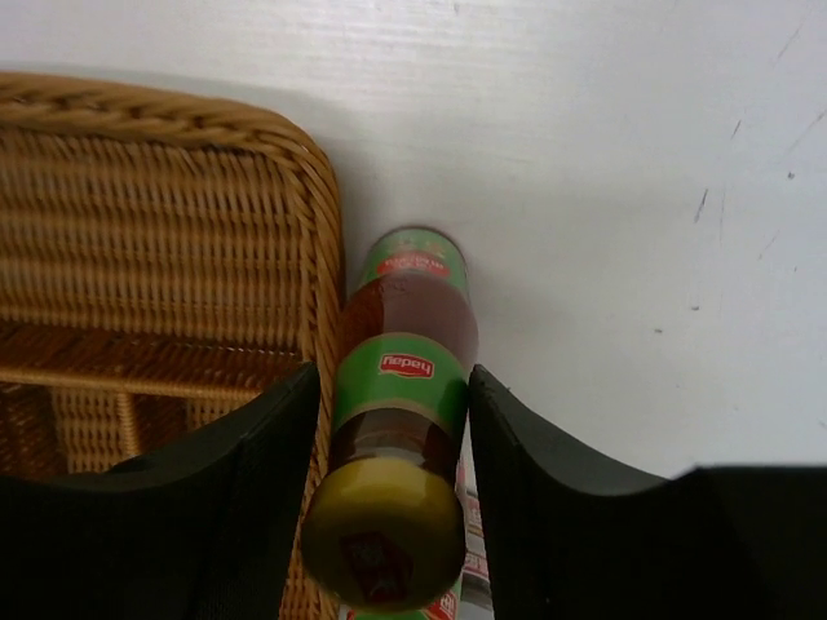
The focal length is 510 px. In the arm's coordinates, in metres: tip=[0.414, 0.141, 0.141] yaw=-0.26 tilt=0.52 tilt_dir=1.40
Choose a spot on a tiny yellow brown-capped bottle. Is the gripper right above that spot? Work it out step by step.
Tiny yellow brown-capped bottle: pixel (383, 530)
Where the gripper would land: (392, 374)
Offset right in the picture ≈ 0.003 m
Offset up in the picture ≈ -0.005 m
Picture right, in the arm's axes = (cos(yaw), sin(yaw)) = (cos(-0.26), sin(-0.26)) = (0.966, -0.257)
Picture up, in the arm's axes = (-sin(yaw), cos(yaw)) = (0.257, 0.966)
Move = offset right * picture right + offset up * picture up = 0.003 * (0.966, -0.257) + (-0.005) * (0.257, 0.966) = (0.002, -0.006) m
New position = tip + move = (0.414, 0.141) + (0.002, -0.006) = (0.416, 0.135) m
Distance to move = sqrt(0.002^2 + (-0.006)^2) = 0.006 m
Lined up (within 0.02 m)? 0.006 < 0.02, so yes
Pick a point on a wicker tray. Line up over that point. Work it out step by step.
Wicker tray: pixel (171, 233)
Where the gripper would land: (392, 374)
Offset right in the picture ≈ -0.127 m
Offset up in the picture ≈ 0.015 m
Picture right, in the arm's axes = (cos(yaw), sin(yaw)) = (cos(-0.26), sin(-0.26)) = (0.966, -0.257)
Picture up, in the arm's axes = (-sin(yaw), cos(yaw)) = (0.257, 0.966)
Move = offset right * picture right + offset up * picture up = -0.127 * (0.966, -0.257) + 0.015 * (0.257, 0.966) = (-0.119, 0.047) m
New position = tip + move = (0.414, 0.141) + (-0.119, 0.047) = (0.295, 0.188) m
Distance to move = sqrt((-0.119)^2 + 0.047^2) = 0.128 m
Lined up before the move (within 0.02 m)? 0.128 >= 0.02, so no
